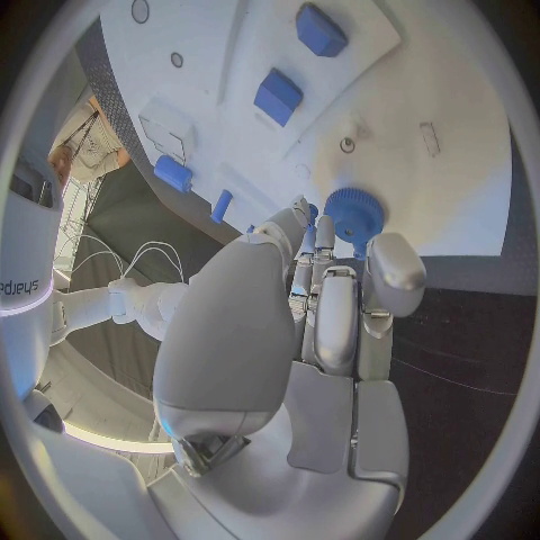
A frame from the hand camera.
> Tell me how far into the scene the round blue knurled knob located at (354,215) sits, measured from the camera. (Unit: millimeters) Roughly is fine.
116 millimeters.
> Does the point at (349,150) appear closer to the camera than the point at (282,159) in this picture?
Yes.
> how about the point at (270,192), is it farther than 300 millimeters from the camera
No.
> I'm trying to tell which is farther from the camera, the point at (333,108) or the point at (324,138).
The point at (324,138).
